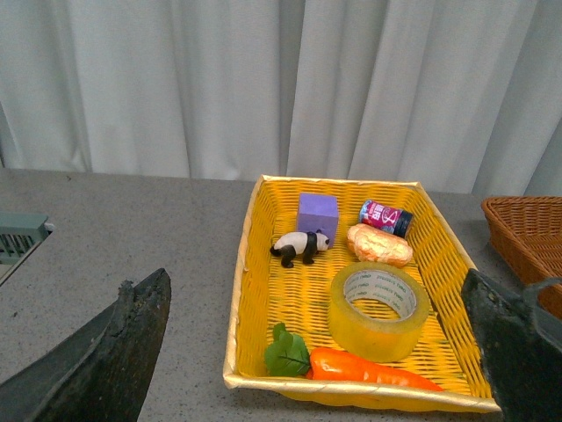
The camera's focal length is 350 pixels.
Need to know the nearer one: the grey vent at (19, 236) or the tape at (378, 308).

tape

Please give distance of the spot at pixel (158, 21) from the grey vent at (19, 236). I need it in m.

0.42

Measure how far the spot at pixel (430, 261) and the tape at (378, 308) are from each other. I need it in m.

0.11

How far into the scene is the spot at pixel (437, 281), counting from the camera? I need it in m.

0.48

